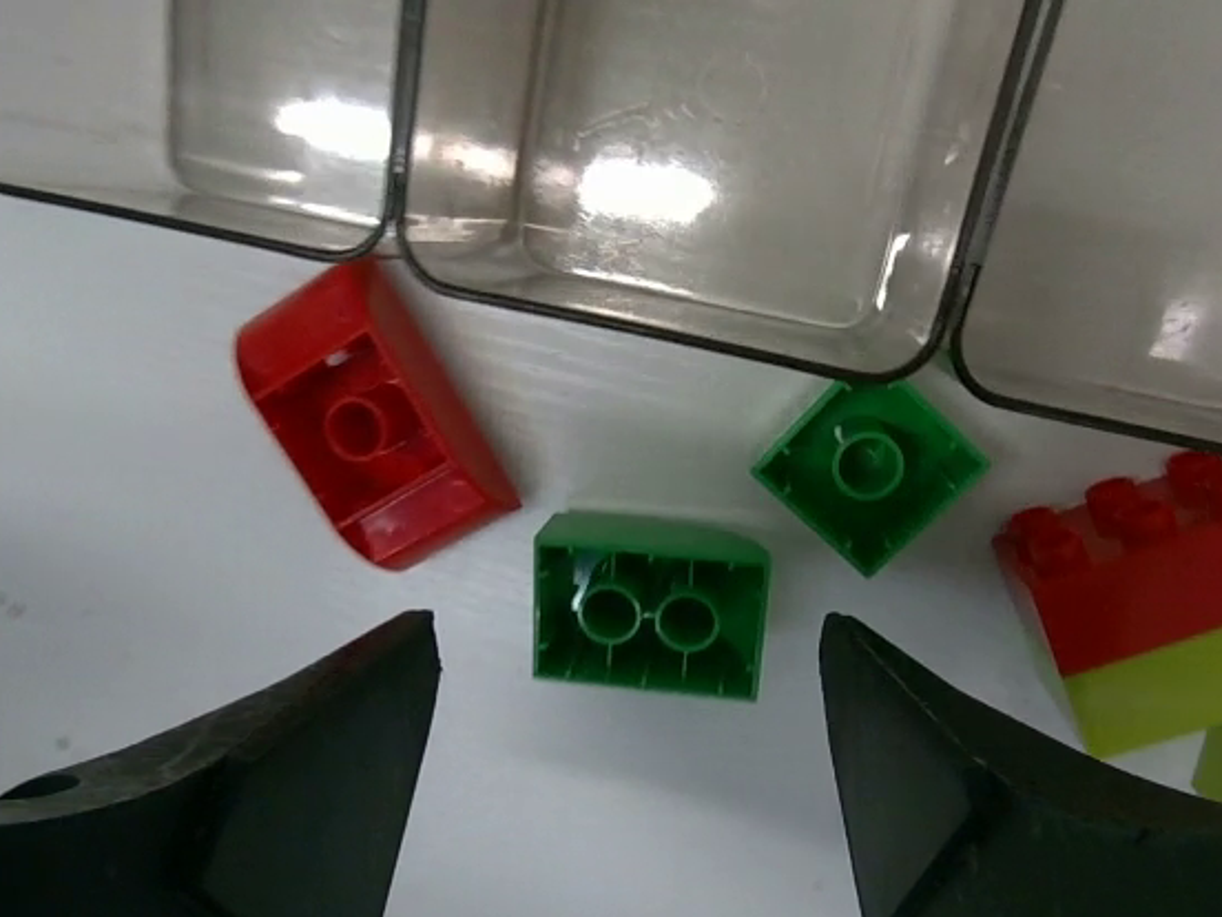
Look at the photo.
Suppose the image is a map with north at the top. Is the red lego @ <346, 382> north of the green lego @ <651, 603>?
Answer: yes
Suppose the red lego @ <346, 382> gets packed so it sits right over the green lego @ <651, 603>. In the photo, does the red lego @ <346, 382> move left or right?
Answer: right
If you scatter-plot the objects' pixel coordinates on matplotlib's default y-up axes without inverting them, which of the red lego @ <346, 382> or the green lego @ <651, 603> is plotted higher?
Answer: the green lego
